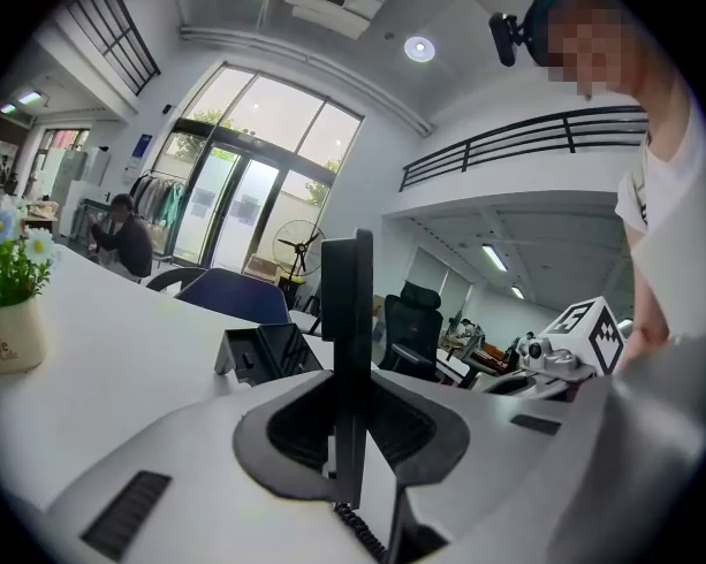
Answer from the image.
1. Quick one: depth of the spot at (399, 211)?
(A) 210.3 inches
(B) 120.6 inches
B
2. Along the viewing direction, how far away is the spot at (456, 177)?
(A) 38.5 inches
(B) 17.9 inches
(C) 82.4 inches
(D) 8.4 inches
C
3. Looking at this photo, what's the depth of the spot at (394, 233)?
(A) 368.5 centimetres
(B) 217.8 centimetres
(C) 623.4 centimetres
A
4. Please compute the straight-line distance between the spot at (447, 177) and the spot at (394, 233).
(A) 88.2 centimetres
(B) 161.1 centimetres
B
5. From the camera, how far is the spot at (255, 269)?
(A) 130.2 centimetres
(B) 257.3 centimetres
B
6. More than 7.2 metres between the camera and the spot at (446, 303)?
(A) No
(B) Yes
A
